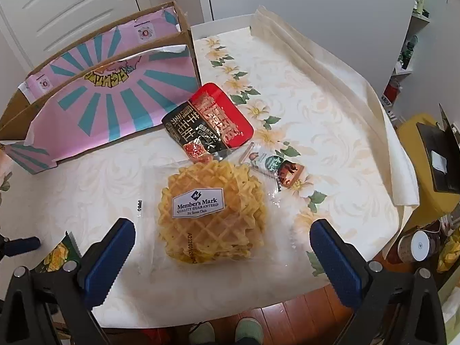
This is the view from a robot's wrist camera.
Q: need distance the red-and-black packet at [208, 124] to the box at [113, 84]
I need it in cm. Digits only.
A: 10.3
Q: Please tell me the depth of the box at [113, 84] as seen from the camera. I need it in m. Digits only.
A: 0.175
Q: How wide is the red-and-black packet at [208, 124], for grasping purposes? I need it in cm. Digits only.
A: 6.7
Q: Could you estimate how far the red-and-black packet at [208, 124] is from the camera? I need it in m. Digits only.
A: 0.200
